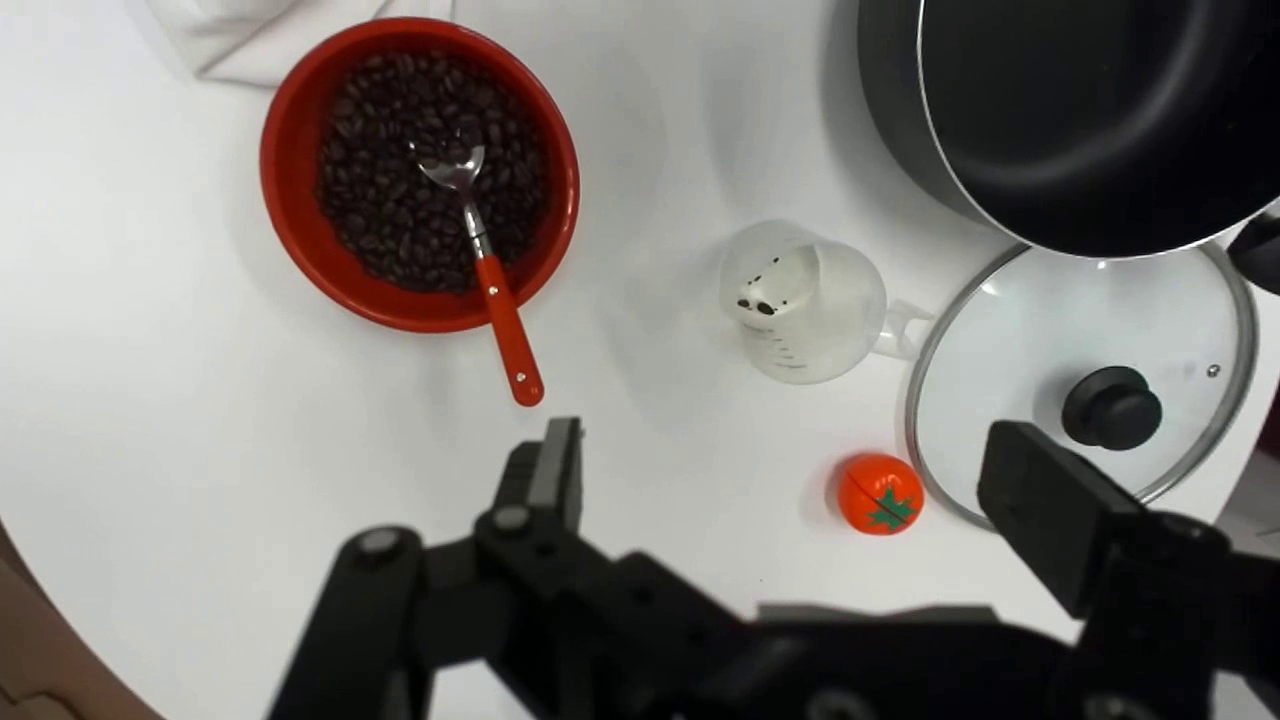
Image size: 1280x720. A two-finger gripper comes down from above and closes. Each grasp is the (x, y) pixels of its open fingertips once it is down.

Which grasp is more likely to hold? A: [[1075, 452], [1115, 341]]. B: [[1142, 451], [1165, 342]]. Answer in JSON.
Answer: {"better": "A", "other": "slips"}

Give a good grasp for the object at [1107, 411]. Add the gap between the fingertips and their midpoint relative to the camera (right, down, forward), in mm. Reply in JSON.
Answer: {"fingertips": [[1059, 446], [1137, 352]], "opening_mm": 82, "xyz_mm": [324, 27, 520]}

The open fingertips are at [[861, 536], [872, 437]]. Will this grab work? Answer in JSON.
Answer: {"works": true}

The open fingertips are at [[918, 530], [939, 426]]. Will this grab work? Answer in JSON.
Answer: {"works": false, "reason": "slips"}

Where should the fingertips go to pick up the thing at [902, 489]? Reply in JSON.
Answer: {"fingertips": [[849, 537], [899, 434]]}

